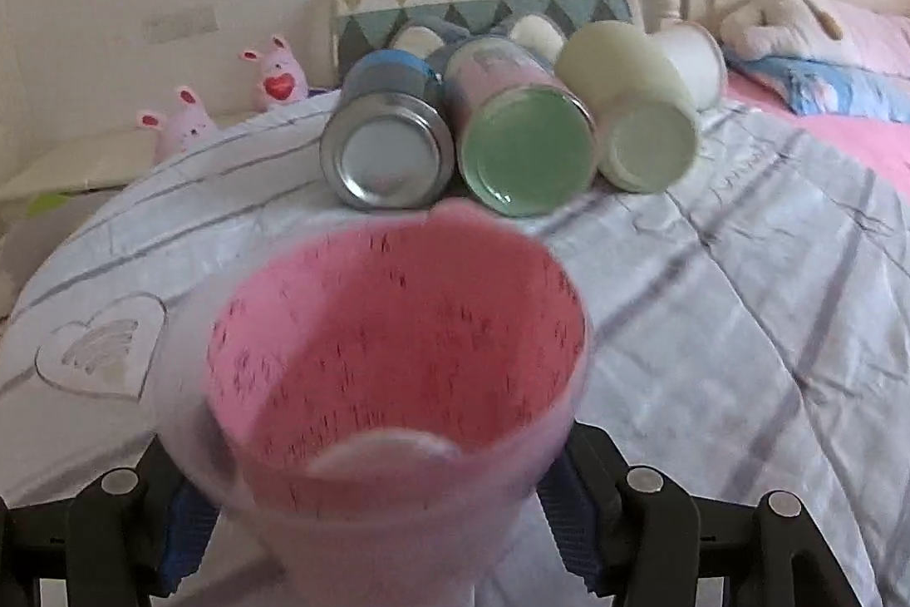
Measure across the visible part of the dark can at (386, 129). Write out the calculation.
Actual size ≈ 5.8 cm
Opposite edges: (325, 129), (449, 129)
Size in pixels = 449 - 325 = 124 px
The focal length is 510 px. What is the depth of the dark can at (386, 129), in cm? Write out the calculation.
Depth = focal length * actual size / size in pixels = 510 * 5.8 / 124 = 23.9 cm
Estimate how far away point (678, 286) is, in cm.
17.3
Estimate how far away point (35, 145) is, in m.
1.583
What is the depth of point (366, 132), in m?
0.234
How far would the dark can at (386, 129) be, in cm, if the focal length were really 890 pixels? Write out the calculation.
Depth = focal length * actual size / size in pixels = 890 * 5.8 / 124 = 41.6 cm
